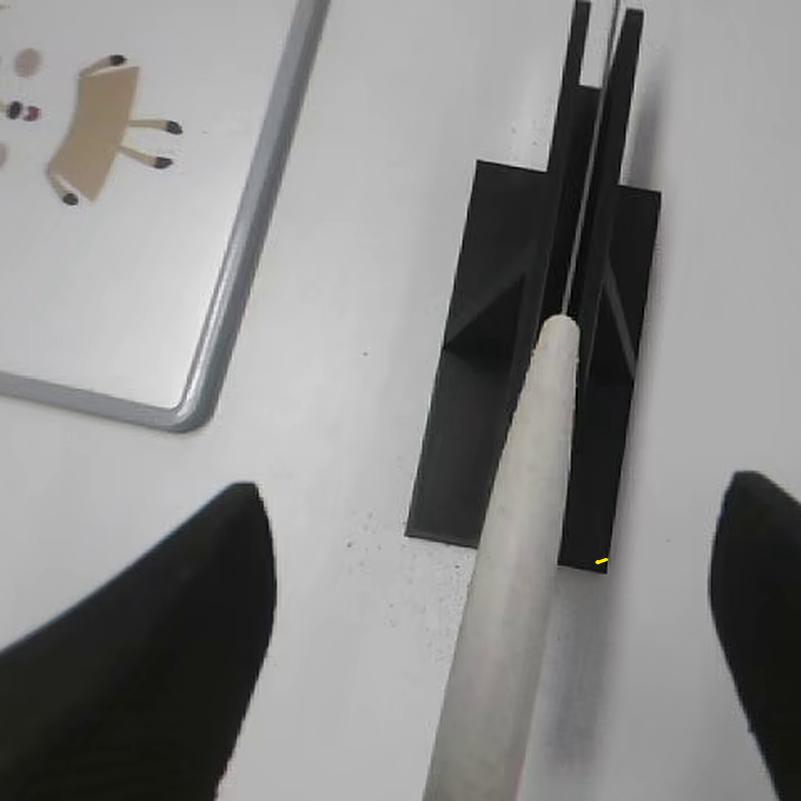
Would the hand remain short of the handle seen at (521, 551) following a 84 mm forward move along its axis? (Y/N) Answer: N
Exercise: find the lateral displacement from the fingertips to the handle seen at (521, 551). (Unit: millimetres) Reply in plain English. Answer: It comes to 5 mm to the right.
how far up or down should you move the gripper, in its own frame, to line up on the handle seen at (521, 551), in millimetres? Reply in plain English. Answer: 36 mm down relative to the gripper axis.
